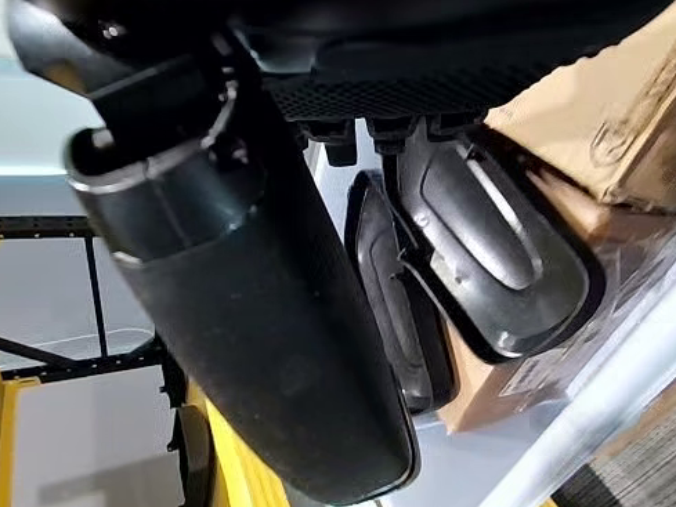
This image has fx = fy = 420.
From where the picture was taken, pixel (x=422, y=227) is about 45.2 centimetres away.
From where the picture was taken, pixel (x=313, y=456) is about 7.5 centimetres away.
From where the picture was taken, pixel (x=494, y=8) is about 5.1 centimetres away.
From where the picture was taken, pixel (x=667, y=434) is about 61.9 centimetres away.
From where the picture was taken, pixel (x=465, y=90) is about 6.8 centimetres away.
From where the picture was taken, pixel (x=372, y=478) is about 8.0 centimetres away.
